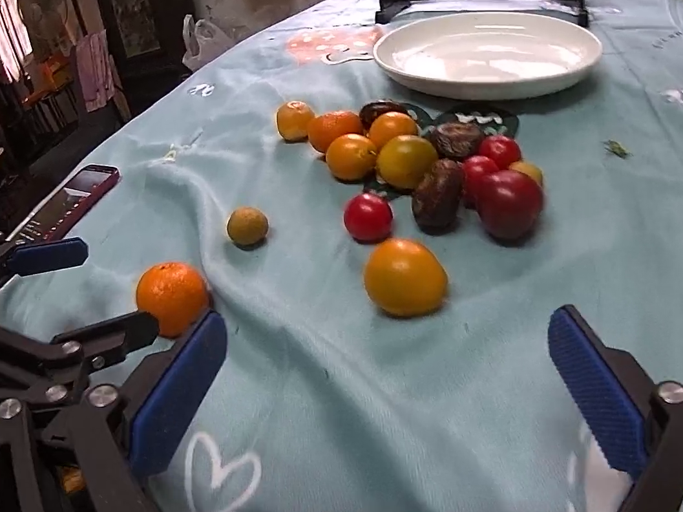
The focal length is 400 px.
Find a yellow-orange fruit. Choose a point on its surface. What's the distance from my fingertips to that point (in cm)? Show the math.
Where the fingertips would meet: pixel (393, 307), depth ≈ 12.9 cm
Yellow-orange fruit: pixel (405, 277), depth ≈ 18.5 cm
Ahead = object depth - fingertip depth = 18.5 - 12.9 = 5.6 cm
Right of the fingertips ≈ 0.6 cm
Down from the fingertips ≈ 0.1 cm
Straight-line distance = sqrt(ahead^2 + right^2 + down^2) = sqrt(5.6^2 + 0.6^2 + 0.1^2) = 5.6 cm
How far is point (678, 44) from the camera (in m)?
0.405
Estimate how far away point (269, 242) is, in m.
0.259
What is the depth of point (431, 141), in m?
0.290
